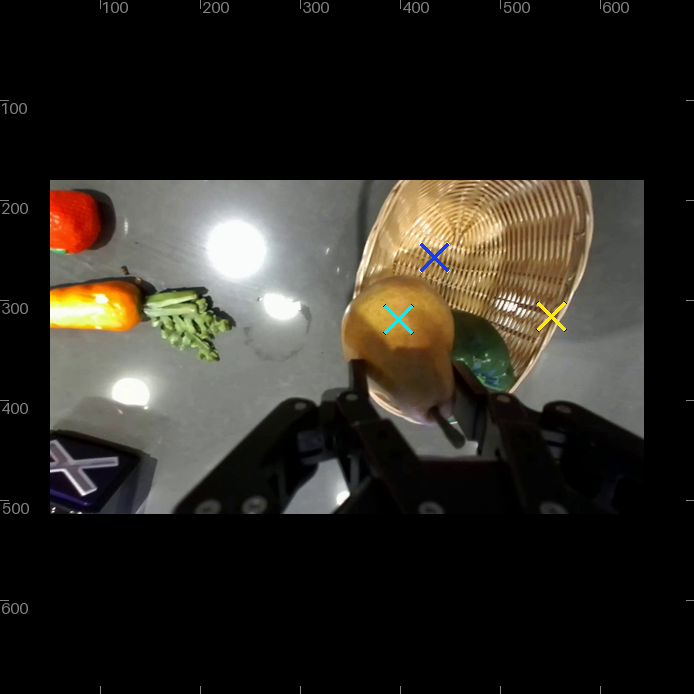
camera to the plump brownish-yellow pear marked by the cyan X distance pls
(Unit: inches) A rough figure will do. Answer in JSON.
{"estimate_in": 6}
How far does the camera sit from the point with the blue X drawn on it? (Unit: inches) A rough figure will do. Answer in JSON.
{"estimate_in": 12}
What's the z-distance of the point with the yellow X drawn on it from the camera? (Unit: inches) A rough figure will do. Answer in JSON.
{"estimate_in": 11}
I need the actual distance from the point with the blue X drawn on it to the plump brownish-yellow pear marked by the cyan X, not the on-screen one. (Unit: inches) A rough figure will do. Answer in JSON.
{"estimate_in": 6}
